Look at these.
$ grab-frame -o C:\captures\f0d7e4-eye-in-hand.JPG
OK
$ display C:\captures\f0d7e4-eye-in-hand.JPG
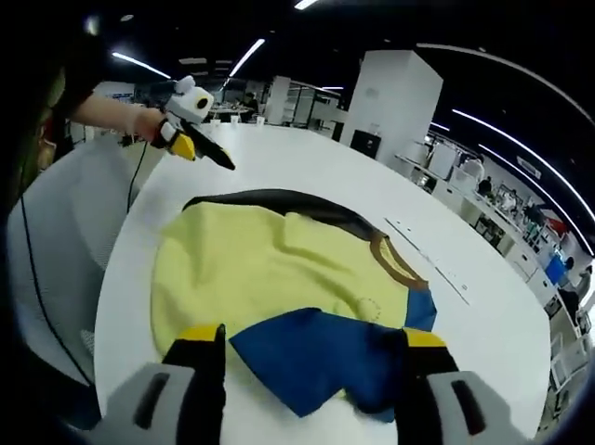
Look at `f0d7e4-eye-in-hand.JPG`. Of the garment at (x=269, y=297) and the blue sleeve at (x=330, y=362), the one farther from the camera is the garment.
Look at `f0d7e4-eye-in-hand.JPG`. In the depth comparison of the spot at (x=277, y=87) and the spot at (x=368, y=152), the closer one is the spot at (x=368, y=152).
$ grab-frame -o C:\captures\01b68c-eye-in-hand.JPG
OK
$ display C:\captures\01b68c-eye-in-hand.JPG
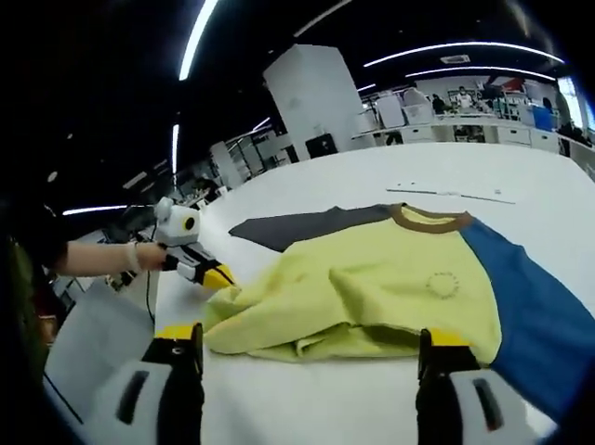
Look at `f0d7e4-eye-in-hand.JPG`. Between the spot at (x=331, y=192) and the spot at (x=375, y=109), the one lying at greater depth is the spot at (x=375, y=109).
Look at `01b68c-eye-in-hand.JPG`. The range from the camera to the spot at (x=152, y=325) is twenty-nine centimetres.
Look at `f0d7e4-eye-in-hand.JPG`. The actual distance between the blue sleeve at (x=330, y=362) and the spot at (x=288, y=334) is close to five centimetres.
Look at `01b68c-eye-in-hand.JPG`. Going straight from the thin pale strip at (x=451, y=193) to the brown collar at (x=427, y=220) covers twelve centimetres.
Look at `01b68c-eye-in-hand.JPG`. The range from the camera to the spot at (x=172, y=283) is forty-one centimetres.
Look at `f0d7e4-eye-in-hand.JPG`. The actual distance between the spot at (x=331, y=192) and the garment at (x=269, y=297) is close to thirty-seven centimetres.
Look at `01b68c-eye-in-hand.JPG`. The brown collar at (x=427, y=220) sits twenty-five centimetres from the camera.
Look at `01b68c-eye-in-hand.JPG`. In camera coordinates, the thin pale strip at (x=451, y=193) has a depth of twenty-nine centimetres.
